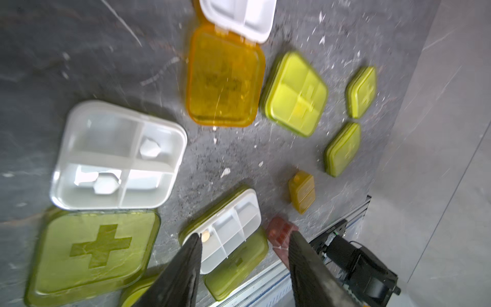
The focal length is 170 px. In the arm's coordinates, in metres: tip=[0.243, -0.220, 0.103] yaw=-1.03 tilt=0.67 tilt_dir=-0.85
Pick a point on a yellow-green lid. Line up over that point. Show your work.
Yellow-green lid: at (343, 147)
Spot straight below the gripper: (187, 177)
Offset right in the picture ≈ 0.272 m
Offset up in the picture ≈ -0.029 m (measured in the arm's xy plane; from this camera angle, the point appears above the landing spot)
Picture right, in the arm's axes = (cos(yaw), sin(yaw)) = (cos(-1.03), sin(-1.03)) = (0.515, -0.857)
Picture up, in the arm's axes = (-sin(yaw), cos(yaw)) = (0.857, 0.515)
Move = offset right × picture right + offset up × picture up = 0.272 × (0.515, -0.857) + (-0.029) × (0.857, 0.515) = (0.115, -0.248) m
Goal = tip + move = (0.243, -0.220) + (0.115, -0.248) = (0.358, -0.468) m
Distance to move = √(0.115² + (-0.248)²) = 0.273 m
Lined up to begin with (within 0.02 m)? 0.273 ≥ 0.02, so no
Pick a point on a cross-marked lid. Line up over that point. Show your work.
Cross-marked lid: at (295, 93)
Spot straight below the gripper: (187, 177)
Offset right in the picture ≈ 0.118 m
Offset up in the picture ≈ 0.067 m
Picture right, in the arm's axes = (cos(yaw), sin(yaw)) = (cos(-1.03), sin(-1.03)) = (0.515, -0.857)
Picture up, in the arm's axes = (-sin(yaw), cos(yaw)) = (0.857, 0.515)
Move = offset right × picture right + offset up × picture up = 0.118 × (0.515, -0.857) + 0.067 × (0.857, 0.515) = (0.118, -0.067) m
Goal = tip + move = (0.243, -0.220) + (0.118, -0.067) = (0.361, -0.287) m
Distance to move = √(0.118² + (-0.067)²) = 0.136 m
Lined up to begin with (within 0.02 m)? 0.136 ≥ 0.02, so no
